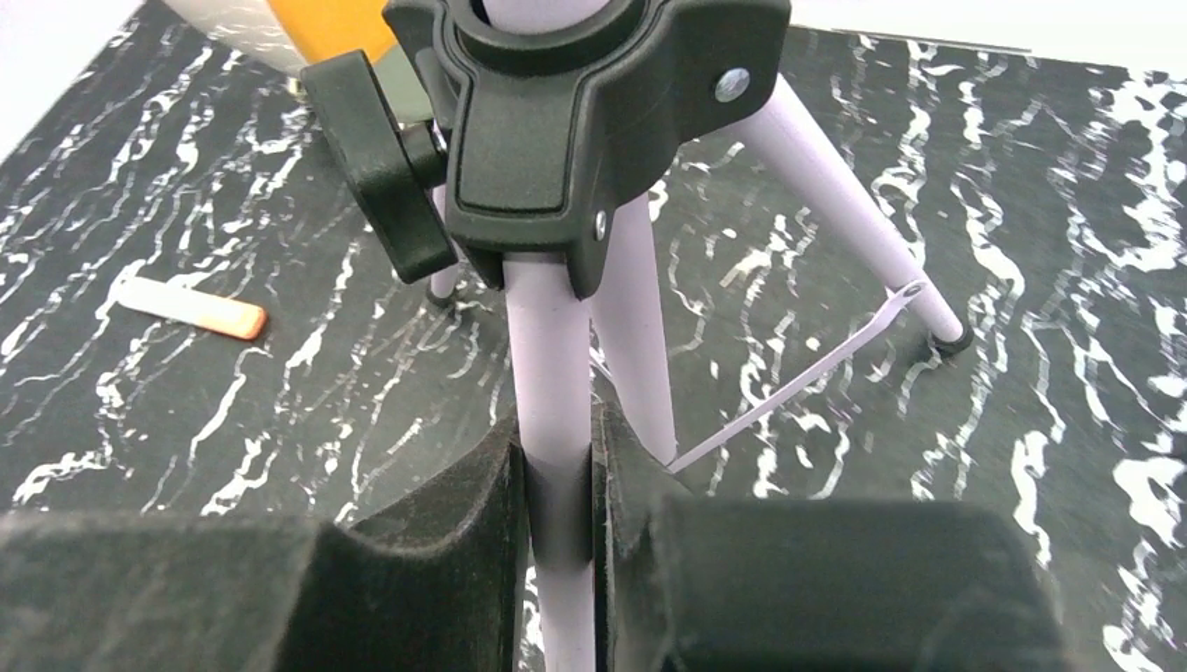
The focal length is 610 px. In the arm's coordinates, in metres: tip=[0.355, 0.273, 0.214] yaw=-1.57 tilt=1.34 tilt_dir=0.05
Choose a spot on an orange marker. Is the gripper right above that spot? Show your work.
Orange marker: pixel (233, 318)
Where the gripper would land: (562, 414)
Offset right in the picture ≈ -0.266 m
Offset up in the picture ≈ 0.145 m
Picture right, in the arm's axes = (cos(yaw), sin(yaw)) = (cos(-1.57), sin(-1.57)) = (0.001, -1.000)
Picture up, in the arm's axes = (-sin(yaw), cos(yaw)) = (1.000, 0.001)
Move = offset right * picture right + offset up * picture up = -0.266 * (0.001, -1.000) + 0.145 * (1.000, 0.001) = (0.145, 0.266) m
New position = tip + move = (0.355, 0.273) + (0.145, 0.266) = (0.500, 0.539) m
Length of the move = sqrt(0.145^2 + 0.266^2) = 0.303 m
Lined up (within 0.02 m)? 0.303 >= 0.02, so no
